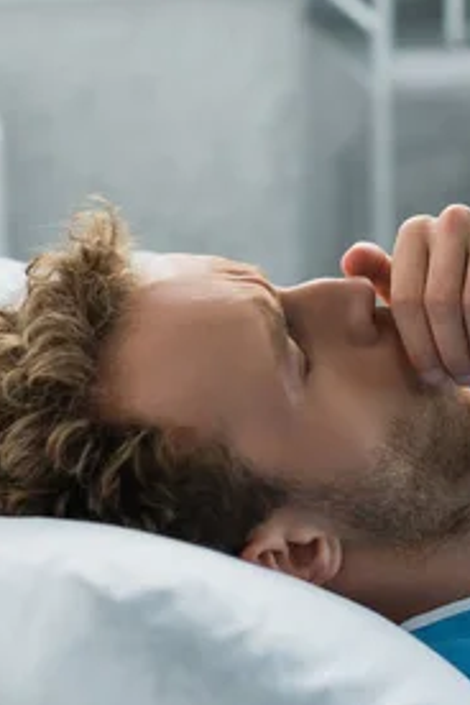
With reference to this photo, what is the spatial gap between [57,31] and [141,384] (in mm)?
1839

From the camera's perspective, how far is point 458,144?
314 cm

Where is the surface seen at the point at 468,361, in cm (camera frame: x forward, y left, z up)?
(120, -15, -1)

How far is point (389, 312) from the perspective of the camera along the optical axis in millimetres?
1254

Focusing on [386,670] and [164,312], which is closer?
[386,670]

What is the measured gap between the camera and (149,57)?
2.97 meters

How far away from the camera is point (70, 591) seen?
94cm

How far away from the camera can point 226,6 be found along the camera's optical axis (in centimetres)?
296

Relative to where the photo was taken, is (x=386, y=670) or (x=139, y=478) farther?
(x=139, y=478)

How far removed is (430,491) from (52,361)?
254mm

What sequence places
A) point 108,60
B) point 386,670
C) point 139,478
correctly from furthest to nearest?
point 108,60, point 139,478, point 386,670

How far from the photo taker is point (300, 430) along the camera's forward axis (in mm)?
1194

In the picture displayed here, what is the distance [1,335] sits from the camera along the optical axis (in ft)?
4.06

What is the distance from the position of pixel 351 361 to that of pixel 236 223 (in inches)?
73.7

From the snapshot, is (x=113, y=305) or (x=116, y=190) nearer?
(x=113, y=305)

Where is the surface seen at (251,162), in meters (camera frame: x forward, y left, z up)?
(3.05, -0.03, 0.31)

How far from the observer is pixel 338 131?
2945mm

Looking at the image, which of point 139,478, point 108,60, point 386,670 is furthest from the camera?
point 108,60

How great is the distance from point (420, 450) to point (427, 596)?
3.7 inches

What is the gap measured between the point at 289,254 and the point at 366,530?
1.93 metres

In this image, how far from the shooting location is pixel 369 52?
8.84 ft

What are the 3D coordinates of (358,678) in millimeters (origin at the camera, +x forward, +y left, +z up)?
(943, -61, -160)

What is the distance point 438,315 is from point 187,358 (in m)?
0.16
